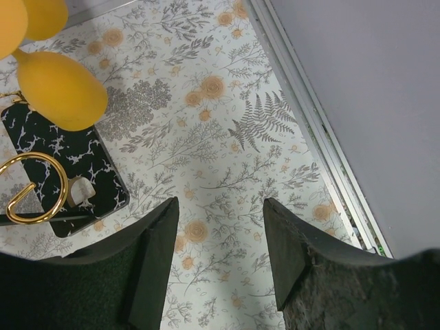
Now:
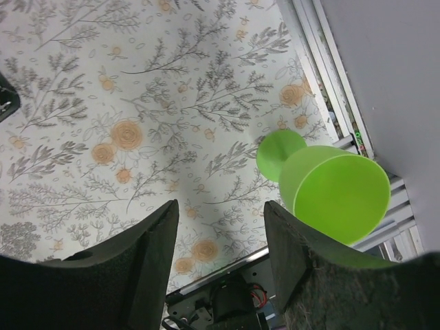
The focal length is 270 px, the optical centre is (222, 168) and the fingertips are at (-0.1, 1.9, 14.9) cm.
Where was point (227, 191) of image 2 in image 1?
[268, 286]
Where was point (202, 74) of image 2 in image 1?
[255, 193]
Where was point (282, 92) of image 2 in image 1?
[314, 209]
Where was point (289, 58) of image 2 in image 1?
[319, 185]
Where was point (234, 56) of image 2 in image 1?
[279, 182]
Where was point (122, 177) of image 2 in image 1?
[186, 264]
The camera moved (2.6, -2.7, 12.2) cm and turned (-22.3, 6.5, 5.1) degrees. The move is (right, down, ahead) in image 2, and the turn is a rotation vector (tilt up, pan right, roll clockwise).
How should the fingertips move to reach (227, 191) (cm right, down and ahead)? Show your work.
Same point in image 1: (268, 286)
Lens distortion: small
Corrected for the turn = (268, 286) rotated by (22.3, -6.5, -5.1) degrees = (239, 171)
Parallax in y = 171 - 191 = -20 px
Pixels from centre = 171 - 168 = 3 px
Depth = (focal length * move down - pixels from centre * move ahead) / parallax = (270 * (-2.7) - 3 * 12.2) / (-20) = (-729 - 36.6) / (-20) = -765.6 / (-20) = 38.3 cm
Right of the camera = (x - centre x) * depth / focal length = (227 - 222) * 38.3 / 270 = 0.7 cm
Down from the camera = (y - centre y) * depth / focal length = (191 - 168) * 38.3 / 270 = 3.3 cm
From the fingertips = (right, down, depth) - fingertips = (0.7, 3.3, 38.3) - (-0.1, 1.9, 14.9) = (0.8, 1.4, 23.4) cm
If I closed now, would that point be between the fingertips? no
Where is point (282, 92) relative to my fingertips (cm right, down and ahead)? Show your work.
Same point in image 1: (314, 209)
Lens distortion: small
Corrected for the turn = (314, 209) rotated by (22.3, -6.5, -5.1) degrees = (281, 96)
Parallax in y = 96 - 92 = 4 px, too small to triangulate
Depth ~ 35.6 cm
Right of the camera = (x - centre x) * depth / focal length = (282 - 222) * 35.6 / 270 = 7.9 cm
Down from the camera = (y - centre y) * depth / focal length = (92 - 168) * 35.6 / 270 = -10.0 cm
From the fingertips = (right, down, depth) - fingertips = (7.9, -10.0, 35.6) - (-0.1, 1.9, 14.9) = (8.0, -11.9, 20.7) cm
If I closed now, would that point be between the fingertips? no
